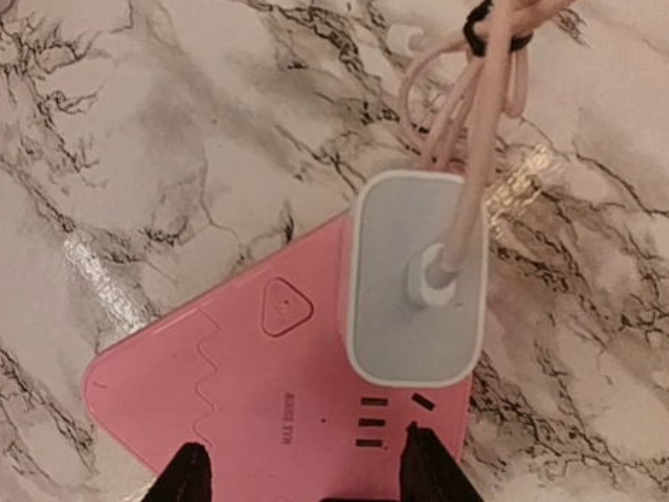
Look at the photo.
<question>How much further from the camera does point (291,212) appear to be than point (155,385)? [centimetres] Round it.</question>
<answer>Around 4 centimeters</answer>
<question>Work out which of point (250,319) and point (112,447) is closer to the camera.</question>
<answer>Point (250,319)</answer>
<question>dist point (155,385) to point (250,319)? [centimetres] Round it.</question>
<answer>Around 3 centimeters</answer>
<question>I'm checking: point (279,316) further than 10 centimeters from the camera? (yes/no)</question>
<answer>Yes</answer>
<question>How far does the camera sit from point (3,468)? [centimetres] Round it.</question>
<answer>Around 19 centimeters</answer>
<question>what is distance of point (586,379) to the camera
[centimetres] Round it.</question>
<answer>Around 16 centimeters</answer>
